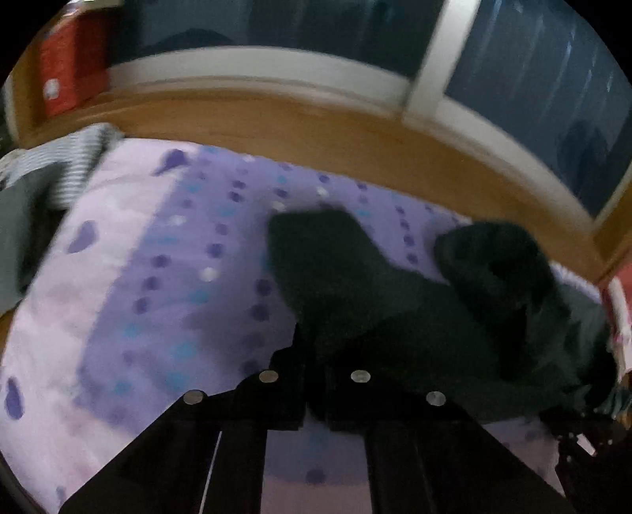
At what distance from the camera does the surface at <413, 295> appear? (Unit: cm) 18.2
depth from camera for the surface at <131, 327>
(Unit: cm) 12.8
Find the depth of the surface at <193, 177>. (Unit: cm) 21.4
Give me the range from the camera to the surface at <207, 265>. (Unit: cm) 16.9
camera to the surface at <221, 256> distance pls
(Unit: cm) 17.6
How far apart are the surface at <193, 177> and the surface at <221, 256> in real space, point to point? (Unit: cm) 10.5
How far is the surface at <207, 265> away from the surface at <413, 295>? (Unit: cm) 16.1
